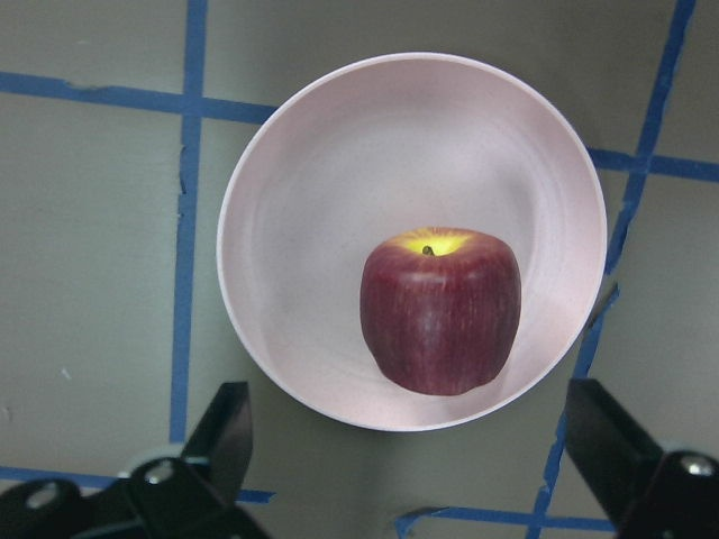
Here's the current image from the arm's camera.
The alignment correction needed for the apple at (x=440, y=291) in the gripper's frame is 1.7 cm right and 1.6 cm up.
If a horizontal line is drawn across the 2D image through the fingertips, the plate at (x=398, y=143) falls above it.
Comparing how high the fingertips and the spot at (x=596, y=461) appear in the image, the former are higher.
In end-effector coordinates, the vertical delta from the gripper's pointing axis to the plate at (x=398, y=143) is 7.8 cm up.
